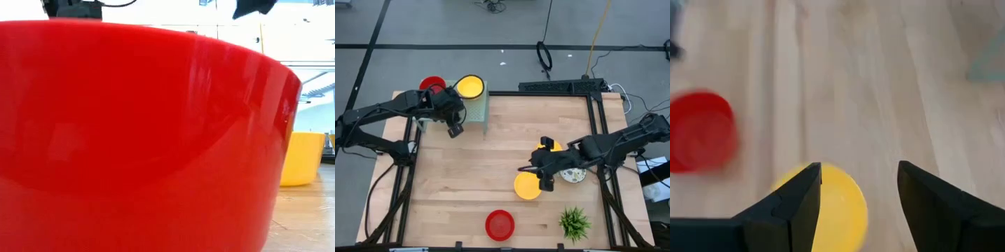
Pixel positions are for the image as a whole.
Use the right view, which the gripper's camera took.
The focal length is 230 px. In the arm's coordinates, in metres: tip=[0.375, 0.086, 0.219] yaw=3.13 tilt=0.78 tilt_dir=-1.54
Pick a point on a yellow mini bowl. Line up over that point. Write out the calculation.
Yellow mini bowl: pixel (828, 207)
Spot straight below the gripper: (849, 210)
Gap right in the image ≈ -0.028 m
Gap up in the image ≈ 0.005 m
Image right, in the arm's axes = (cos(yaw), sin(yaw)) = (cos(3.13), sin(3.13)) = (-1.000, 0.012)
Image up, in the arm's axes = (-sin(yaw), cos(yaw)) = (-0.012, -1.000)
Move = gap right × image right + gap up × image up = -0.028 × (-1.000, 0.012) + 0.005 × (-0.012, -1.000) = (0.028, -0.005) m
New position = tip + move = (0.375, 0.086) + (0.028, -0.005) = (0.403, 0.081) m
Length of the move = √(0.028² + (-0.005)²) = 0.028 m
Lined up to begin with (within 0.02 m)? 0.028 ≥ 0.02, so no
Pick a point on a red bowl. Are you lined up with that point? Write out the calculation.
Red bowl: pixel (689, 132)
Spot straight below the gripper: (849, 210)
Gap right in the image ≈ -0.237 m
Gap up in the image ≈ 0.110 m
Image right, in the arm's axes = (cos(yaw), sin(yaw)) = (cos(3.13), sin(3.13)) = (-1.000, 0.012)
Image up, in the arm's axes = (-sin(yaw), cos(yaw)) = (-0.012, -1.000)
Move = gap right × image right + gap up × image up = -0.237 × (-1.000, 0.012) + 0.110 × (-0.012, -1.000) = (0.236, -0.113) m
New position = tip + move = (0.375, 0.086) + (0.236, -0.113) = (0.611, -0.027) m
Length of the move = √(0.236² + (-0.113)²) = 0.262 m
Lined up (within 0.02 m)? 0.262 ≥ 0.02, so no
